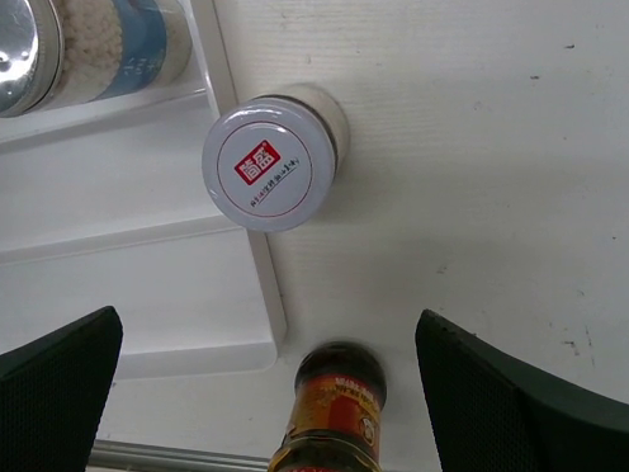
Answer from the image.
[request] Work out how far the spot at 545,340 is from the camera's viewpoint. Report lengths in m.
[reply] about 0.339 m
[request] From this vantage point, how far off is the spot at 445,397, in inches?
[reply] about 4.7 in
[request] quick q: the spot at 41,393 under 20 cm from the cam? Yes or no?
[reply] yes
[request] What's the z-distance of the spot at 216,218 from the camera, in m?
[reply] about 0.338 m
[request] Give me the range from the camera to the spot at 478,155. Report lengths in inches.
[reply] about 12.0 in
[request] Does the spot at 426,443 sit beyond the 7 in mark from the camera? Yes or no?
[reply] yes
